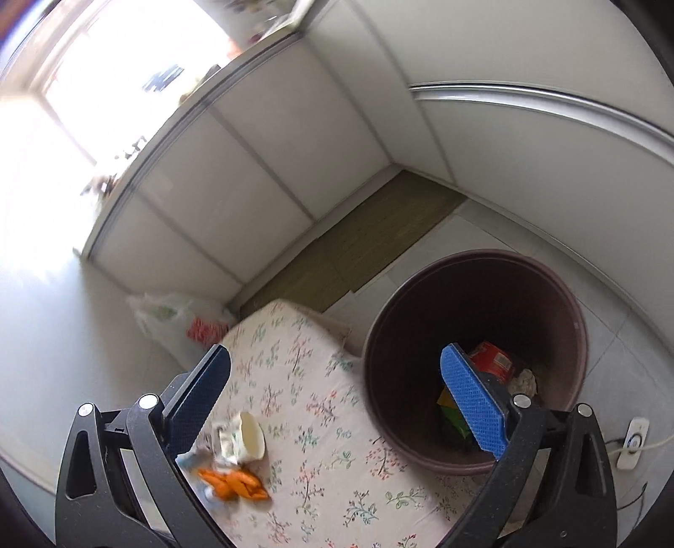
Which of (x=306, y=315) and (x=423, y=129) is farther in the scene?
(x=423, y=129)

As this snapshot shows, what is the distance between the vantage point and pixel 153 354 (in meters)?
0.797

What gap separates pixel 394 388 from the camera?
31.4cm

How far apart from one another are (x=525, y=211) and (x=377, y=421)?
517 mm

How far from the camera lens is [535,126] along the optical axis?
0.864ft

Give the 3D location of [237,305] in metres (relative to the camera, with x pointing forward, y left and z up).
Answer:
(1.093, 0.443, -0.134)

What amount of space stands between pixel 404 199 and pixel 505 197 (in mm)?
462

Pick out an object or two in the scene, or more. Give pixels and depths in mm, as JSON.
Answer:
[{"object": "red can", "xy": [492, 358], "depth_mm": 366}, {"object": "brown bin", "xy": [476, 290], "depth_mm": 319}]

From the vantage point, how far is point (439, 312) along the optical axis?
35.3 cm

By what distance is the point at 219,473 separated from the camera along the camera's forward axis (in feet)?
1.051

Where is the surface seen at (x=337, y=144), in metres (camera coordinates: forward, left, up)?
(0.868, -0.001, 0.477)

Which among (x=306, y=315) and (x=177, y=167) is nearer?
(x=306, y=315)

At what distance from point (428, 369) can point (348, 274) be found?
49.1 centimetres

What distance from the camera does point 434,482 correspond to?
202 millimetres

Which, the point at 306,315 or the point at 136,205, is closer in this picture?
the point at 306,315

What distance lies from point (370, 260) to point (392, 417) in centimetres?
60.8

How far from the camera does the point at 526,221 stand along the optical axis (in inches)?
18.66

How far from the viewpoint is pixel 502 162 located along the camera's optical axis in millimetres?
411
